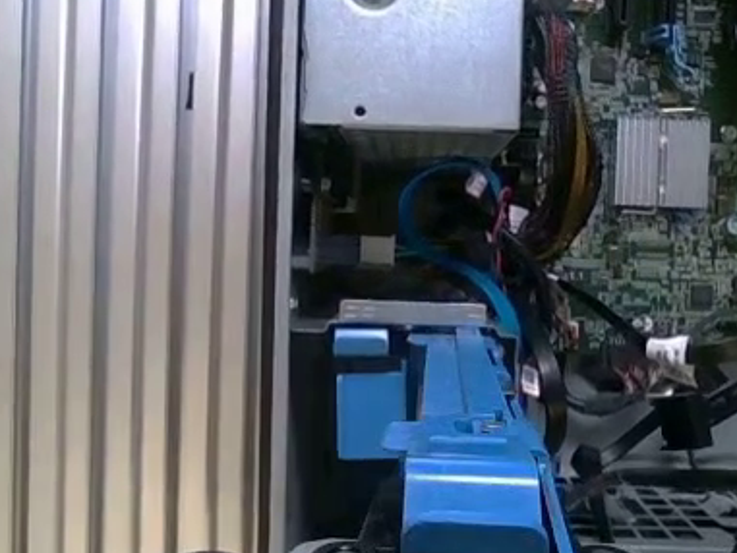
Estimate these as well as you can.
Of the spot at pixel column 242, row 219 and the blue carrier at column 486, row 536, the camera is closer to the blue carrier at column 486, row 536.
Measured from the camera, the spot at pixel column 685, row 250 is 14.0 inches away.
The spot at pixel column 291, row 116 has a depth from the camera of 8.4 inches.
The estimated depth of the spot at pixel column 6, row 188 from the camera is 15.5 inches.
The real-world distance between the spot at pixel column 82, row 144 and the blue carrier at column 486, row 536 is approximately 13.5 inches.
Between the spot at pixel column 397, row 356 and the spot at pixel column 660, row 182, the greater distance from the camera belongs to the spot at pixel column 660, row 182.
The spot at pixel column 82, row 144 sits 15.4 inches from the camera.
